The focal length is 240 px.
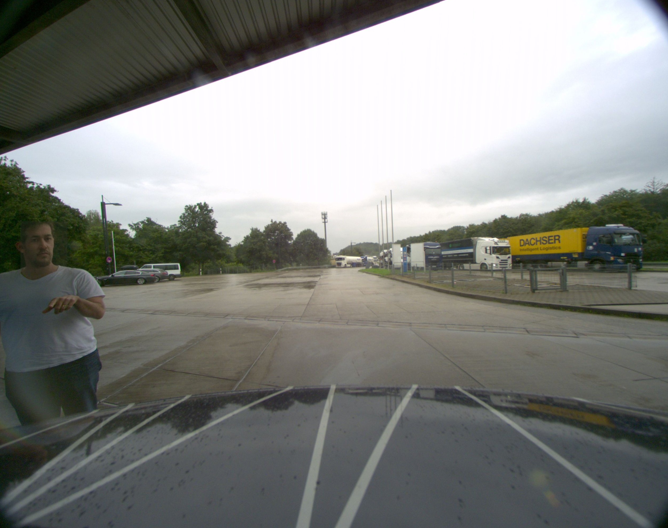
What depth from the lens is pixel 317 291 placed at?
13.8 meters

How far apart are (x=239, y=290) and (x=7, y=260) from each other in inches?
581

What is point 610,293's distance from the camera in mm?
8681

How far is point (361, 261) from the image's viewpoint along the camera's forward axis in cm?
7972

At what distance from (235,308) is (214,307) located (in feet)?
3.26

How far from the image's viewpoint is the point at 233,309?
8.95 m

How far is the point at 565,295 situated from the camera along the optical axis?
340 inches

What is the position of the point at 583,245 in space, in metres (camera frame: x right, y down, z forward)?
(22.21, -1.61, 21.72)

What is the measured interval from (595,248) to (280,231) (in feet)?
171

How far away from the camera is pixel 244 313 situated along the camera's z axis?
8072 mm

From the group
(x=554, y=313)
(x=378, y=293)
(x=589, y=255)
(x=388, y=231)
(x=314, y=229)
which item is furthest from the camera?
(x=314, y=229)

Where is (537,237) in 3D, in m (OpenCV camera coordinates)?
(21.51, -2.76, 25.78)

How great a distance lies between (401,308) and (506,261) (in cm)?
2508

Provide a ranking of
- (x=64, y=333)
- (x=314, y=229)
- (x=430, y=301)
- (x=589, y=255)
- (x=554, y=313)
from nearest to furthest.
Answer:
(x=64, y=333), (x=554, y=313), (x=430, y=301), (x=589, y=255), (x=314, y=229)

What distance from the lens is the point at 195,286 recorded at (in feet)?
63.0

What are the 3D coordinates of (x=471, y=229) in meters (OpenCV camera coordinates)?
(32.44, -8.13, 57.40)

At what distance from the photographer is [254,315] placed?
7883 mm

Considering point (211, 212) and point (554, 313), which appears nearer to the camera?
point (554, 313)

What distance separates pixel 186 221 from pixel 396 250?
38219 mm

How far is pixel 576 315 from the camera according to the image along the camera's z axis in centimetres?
644

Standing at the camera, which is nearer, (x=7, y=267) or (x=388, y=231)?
(x=7, y=267)

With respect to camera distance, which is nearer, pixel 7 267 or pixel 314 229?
pixel 7 267

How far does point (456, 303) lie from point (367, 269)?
27.3 meters
